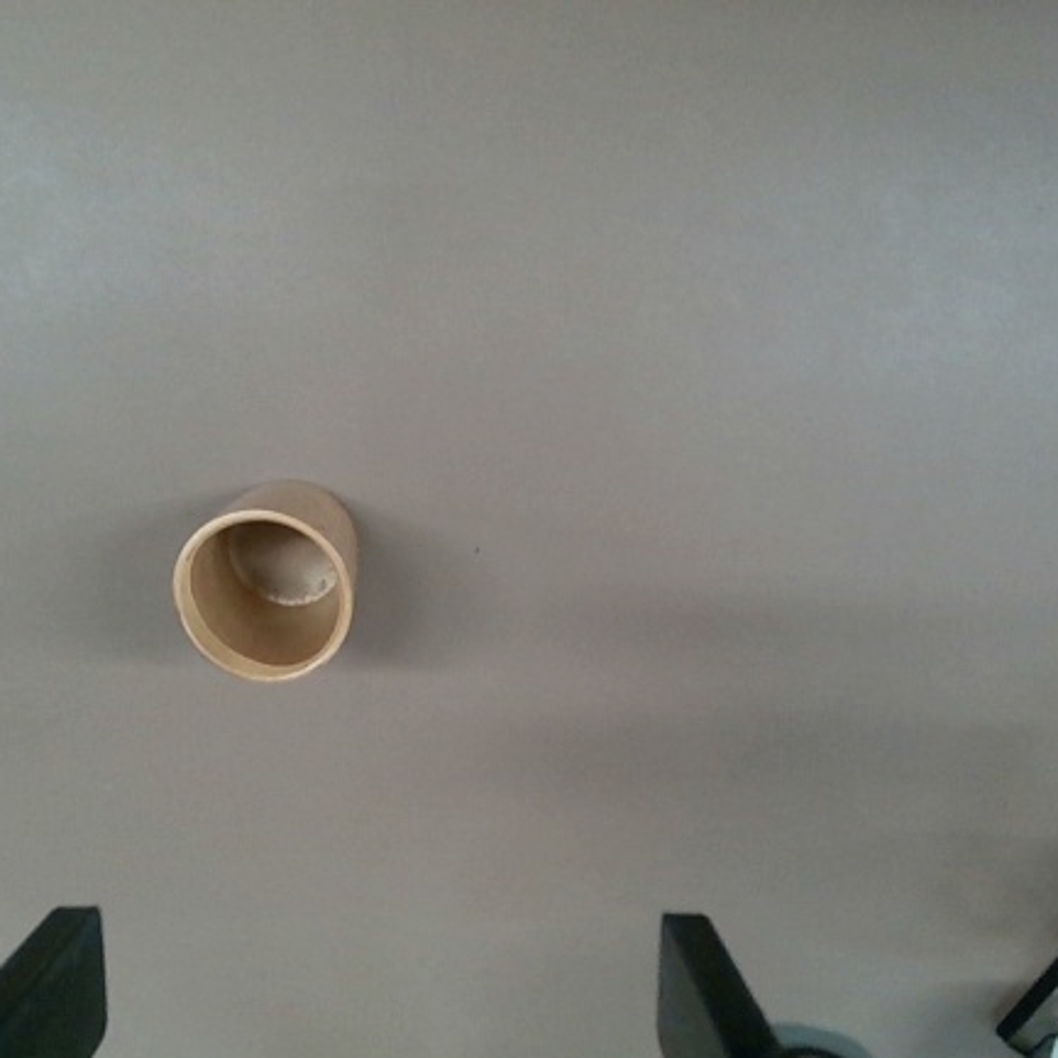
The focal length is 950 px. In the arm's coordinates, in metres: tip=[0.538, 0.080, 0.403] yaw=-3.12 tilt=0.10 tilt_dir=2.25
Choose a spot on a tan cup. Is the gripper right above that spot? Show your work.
Tan cup: pixel (265, 575)
Spot straight below the gripper: (386, 561)
Offset right in the picture ≈ -0.068 m
Offset up in the picture ≈ -0.005 m
Picture right, in the arm's axes = (cos(yaw), sin(yaw)) = (cos(-3.12), sin(-3.12)) = (-1.000, -0.022)
Picture up, in the arm's axes = (-sin(yaw), cos(yaw)) = (0.022, -1.000)
Move = offset right × picture right + offset up × picture up = -0.068 × (-1.000, -0.022) + (-0.005) × (0.022, -1.000) = (0.068, 0.006) m
Target = tip + move = (0.538, 0.080) + (0.068, 0.006) = (0.606, 0.086) m
Length of the move = √(0.068² + 0.006²) = 0.068 m
Lined up (within 0.02 m)? 0.068 ≥ 0.02, so no
